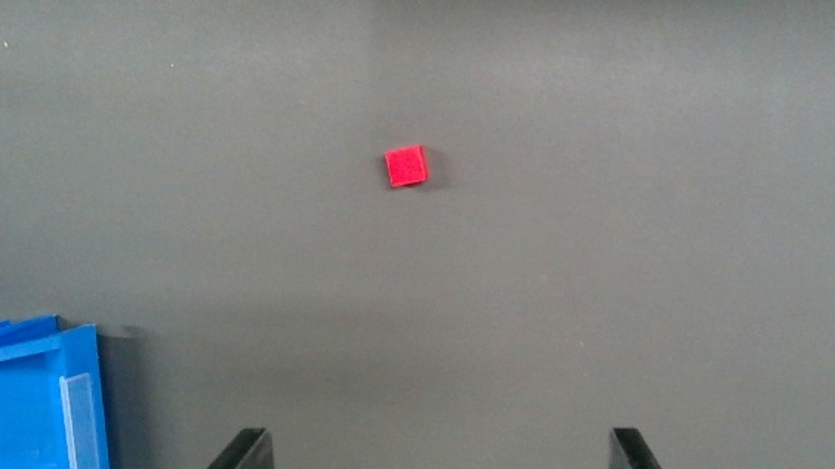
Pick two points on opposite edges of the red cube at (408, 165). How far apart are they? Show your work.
Real size: about 3.7 cm
Edge pixels: (389, 170), (425, 162)
Apparent size = sqrt((425 - 389)^2 + (170 - 162)^2) = 37 px
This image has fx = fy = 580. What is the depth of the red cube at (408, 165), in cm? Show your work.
Depth = focal length * real size / apparent size = 580 * 3.7 / 37 = 58.0 cm
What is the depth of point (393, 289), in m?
0.634
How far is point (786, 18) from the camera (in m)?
0.569
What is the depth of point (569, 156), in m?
0.601
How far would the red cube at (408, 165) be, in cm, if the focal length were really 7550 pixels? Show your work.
Depth = focal length * real size / apparent size = 7550 * 3.7 / 37 = 755.0 cm
